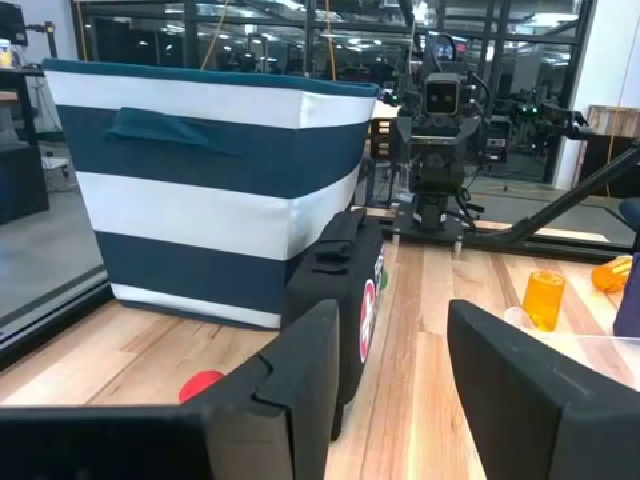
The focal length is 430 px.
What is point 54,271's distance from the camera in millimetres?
2724

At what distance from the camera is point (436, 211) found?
2.453 feet

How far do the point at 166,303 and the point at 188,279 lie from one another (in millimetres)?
51

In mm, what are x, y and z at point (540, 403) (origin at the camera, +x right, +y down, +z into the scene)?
(32, 24, 60)

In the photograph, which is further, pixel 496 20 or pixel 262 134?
pixel 496 20

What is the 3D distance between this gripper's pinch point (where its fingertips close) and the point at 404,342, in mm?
385

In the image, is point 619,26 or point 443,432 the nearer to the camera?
point 443,432

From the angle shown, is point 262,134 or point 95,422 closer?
point 95,422

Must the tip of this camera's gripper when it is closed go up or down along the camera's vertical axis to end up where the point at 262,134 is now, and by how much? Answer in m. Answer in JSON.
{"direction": "up", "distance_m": 0.115}

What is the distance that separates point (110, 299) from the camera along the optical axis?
1.804 feet

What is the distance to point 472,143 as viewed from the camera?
0.558m

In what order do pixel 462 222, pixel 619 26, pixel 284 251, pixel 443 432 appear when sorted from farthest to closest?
pixel 619 26 → pixel 462 222 → pixel 284 251 → pixel 443 432

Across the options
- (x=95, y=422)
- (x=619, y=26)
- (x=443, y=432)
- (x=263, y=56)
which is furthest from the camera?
(x=263, y=56)

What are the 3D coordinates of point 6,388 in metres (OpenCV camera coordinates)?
(-0.271, 0.129, 0.396)

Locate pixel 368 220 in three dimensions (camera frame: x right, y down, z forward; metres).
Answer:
(0.050, -0.020, 0.439)

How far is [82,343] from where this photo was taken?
1.522 ft

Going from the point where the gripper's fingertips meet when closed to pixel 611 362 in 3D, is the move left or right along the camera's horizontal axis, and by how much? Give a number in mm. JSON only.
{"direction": "right", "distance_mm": 296}

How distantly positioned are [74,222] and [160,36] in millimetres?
2768

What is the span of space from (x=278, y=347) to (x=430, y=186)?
68.5 cm

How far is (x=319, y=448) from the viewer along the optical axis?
0.078 m

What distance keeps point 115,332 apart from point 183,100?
25.9 cm

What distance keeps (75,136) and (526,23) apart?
508.3 centimetres

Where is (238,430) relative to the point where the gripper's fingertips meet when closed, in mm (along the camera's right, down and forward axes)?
(-28, -3, -68)

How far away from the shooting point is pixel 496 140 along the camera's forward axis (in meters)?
0.557

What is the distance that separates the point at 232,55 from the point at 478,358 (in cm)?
555.7

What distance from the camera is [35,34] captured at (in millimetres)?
4588

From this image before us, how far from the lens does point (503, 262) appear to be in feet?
2.315
